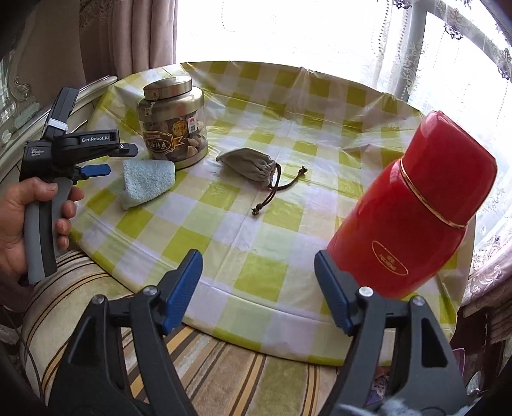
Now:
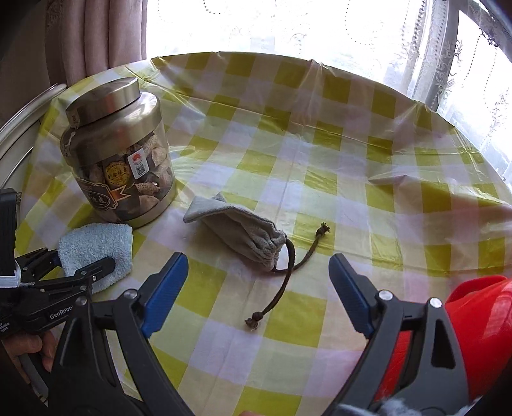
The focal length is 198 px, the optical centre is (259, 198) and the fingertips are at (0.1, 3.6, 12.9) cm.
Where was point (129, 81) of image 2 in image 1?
[187, 78]
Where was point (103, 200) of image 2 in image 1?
[165, 145]
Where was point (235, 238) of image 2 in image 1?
[246, 169]
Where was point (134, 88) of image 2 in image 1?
[190, 83]
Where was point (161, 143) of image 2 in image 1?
[200, 119]
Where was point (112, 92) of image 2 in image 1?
[177, 83]
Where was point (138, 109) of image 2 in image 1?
[190, 95]
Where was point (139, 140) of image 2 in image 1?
[191, 112]
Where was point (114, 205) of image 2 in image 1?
[171, 149]
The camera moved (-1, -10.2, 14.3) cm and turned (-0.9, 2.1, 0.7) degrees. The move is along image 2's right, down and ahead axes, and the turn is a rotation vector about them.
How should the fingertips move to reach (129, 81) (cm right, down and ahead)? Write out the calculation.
Same point in image 1: (187, 78)
Lens distortion: too large to triangulate
Depth ≈ 14.9 cm
Right of the camera ≈ -14.0 cm
Down from the camera ≈ -12.7 cm
From the fingertips = (right, down, depth) − fingertips = (-14.0, -12.7, 14.9) − (0.1, 3.6, 12.9) = (-14.1, -16.3, 2.0) cm
Is that point where the fingertips would close? no
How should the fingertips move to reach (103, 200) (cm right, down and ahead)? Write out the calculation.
Same point in image 1: (165, 145)
Lens distortion: too large to triangulate
Depth ≈ 17.0 cm
Right of the camera ≈ -17.4 cm
Down from the camera ≈ 0.2 cm
From the fingertips = (right, down, depth) − fingertips = (-17.4, 0.2, 17.0) − (0.1, 3.6, 12.9) = (-17.5, -3.4, 4.1) cm
Is that point where the fingertips would close? no
